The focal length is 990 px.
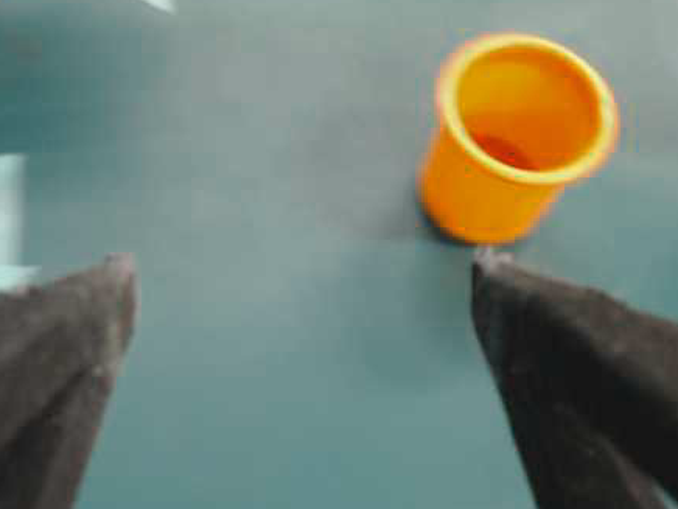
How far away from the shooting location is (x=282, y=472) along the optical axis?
0.335 m

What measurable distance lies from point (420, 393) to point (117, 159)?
0.480 ft

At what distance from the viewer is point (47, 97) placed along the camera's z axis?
1.279 ft

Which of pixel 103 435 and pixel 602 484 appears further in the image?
pixel 103 435

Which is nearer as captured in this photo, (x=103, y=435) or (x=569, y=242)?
(x=103, y=435)

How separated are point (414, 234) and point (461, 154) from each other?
54 mm

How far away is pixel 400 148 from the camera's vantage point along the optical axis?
15.83 inches

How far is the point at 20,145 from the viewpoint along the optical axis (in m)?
0.378

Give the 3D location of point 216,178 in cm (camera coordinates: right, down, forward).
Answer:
(-4.8, -3.0, 38.4)

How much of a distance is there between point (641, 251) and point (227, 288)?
163 millimetres

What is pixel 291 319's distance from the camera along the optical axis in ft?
1.183

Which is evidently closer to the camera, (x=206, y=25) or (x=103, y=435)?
(x=103, y=435)

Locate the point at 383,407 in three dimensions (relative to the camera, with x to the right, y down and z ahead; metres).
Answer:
(0.016, 0.054, 0.350)

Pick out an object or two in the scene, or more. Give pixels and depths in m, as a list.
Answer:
- cup (517, 136): 0.388 m

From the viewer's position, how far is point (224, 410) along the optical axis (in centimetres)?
34.2

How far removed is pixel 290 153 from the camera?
0.394 metres

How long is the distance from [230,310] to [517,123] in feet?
0.428

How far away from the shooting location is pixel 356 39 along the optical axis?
1.394ft
